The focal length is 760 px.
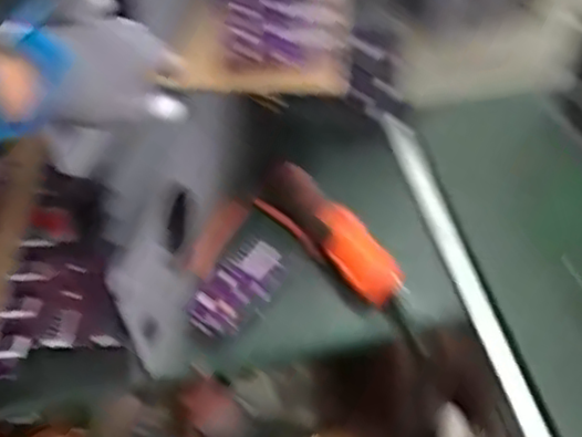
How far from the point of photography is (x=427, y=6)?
1.103 meters

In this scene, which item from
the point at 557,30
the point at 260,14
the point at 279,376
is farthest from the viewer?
the point at 279,376

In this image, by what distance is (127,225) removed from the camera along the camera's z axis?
2.147 feet

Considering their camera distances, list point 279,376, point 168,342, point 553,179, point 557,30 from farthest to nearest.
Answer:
point 279,376 → point 557,30 → point 553,179 → point 168,342

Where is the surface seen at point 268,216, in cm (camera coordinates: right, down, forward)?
(-2.5, -0.2, 85.5)

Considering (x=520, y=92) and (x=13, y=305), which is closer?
(x=13, y=305)

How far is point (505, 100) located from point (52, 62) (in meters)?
0.688

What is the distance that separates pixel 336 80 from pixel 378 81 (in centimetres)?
13.4

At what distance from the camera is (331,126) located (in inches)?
37.86

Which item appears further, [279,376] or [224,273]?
[279,376]

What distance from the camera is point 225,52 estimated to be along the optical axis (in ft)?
2.610

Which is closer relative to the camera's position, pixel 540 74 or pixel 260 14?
pixel 260 14

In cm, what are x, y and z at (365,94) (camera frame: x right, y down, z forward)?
(9.1, -15.1, 92.3)

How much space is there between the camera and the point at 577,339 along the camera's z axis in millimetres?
764

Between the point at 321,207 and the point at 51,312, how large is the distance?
0.957 ft

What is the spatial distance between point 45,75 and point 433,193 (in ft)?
1.596

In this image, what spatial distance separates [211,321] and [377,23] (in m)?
0.398

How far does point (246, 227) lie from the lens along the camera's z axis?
32.59 inches

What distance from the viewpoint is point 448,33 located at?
3.620 feet

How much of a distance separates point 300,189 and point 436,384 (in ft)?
0.841

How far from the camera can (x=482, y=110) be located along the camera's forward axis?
1058 mm

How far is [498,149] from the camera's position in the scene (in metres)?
1.021

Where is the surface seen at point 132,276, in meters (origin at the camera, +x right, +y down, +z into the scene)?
(-0.130, 0.047, 0.631)
